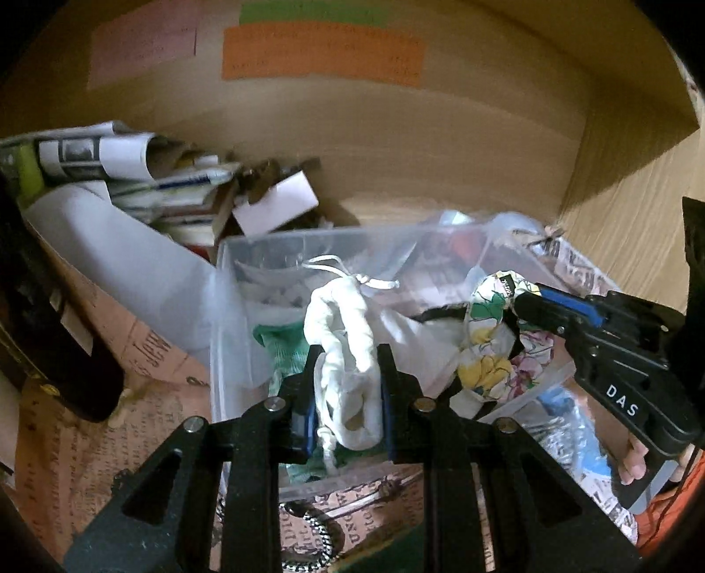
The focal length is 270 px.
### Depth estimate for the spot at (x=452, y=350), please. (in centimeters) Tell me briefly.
The distance between the lens and the spot at (x=452, y=350) is 15.9 cm.

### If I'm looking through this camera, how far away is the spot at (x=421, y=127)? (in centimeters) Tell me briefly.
The estimated depth of the spot at (x=421, y=127) from the camera is 26.2 cm.

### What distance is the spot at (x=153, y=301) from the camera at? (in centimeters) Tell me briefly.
The spot at (x=153, y=301) has a depth from the camera of 15.5 cm.

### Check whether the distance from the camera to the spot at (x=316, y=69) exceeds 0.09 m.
Yep.

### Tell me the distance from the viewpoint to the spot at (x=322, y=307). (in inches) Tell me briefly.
In this image, the depth of the spot at (x=322, y=307) is roughly 5.3 in.

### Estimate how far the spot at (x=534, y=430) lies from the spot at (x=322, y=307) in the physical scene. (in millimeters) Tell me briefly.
Taking depth into account, the spot at (x=322, y=307) and the spot at (x=534, y=430) are 188 mm apart.

